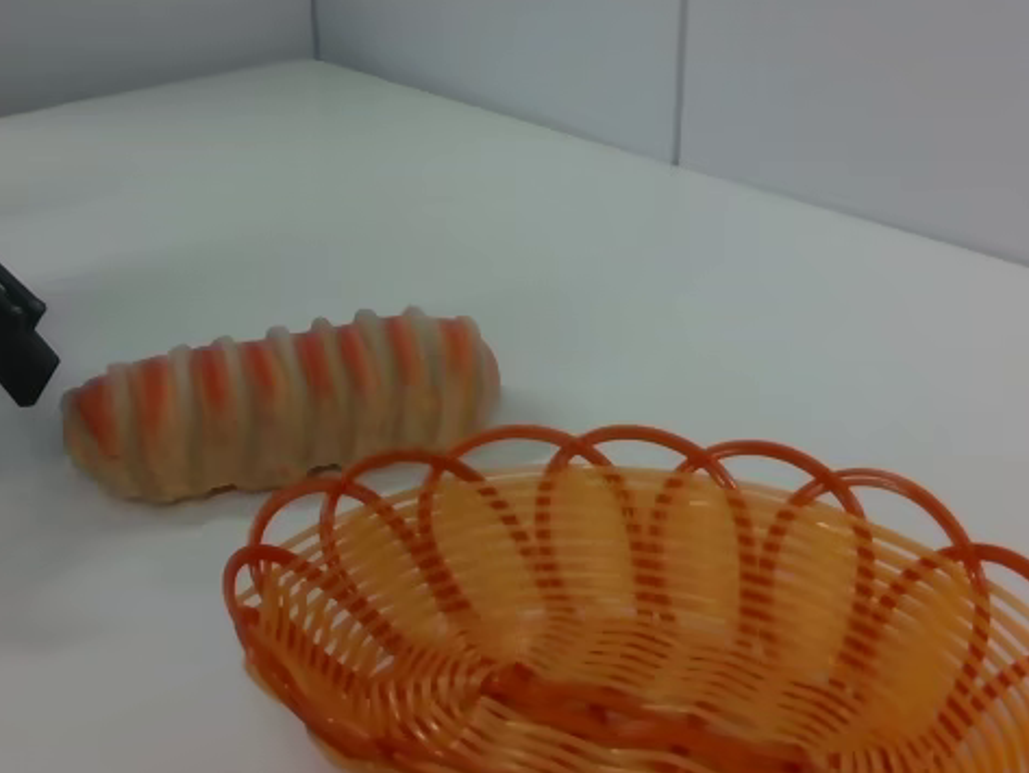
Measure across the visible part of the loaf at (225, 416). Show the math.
True size ≈ 14.5 cm
Endpoints: (69, 448), (495, 363)
Size in pixels = √((495 - 69)² + (448 - 363)²) = 434 px
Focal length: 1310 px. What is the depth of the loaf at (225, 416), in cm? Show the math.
Distance = focal length × true size / size in pixels = 1310 × 14.5 / 434 = 43.8 cm
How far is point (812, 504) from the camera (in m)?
0.348
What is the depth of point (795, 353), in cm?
50.7
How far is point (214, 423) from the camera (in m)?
0.425
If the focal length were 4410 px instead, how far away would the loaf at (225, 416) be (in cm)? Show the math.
Distance = focal length × true size / size in pixels = 4410 × 14.5 / 434 = 147.3 cm
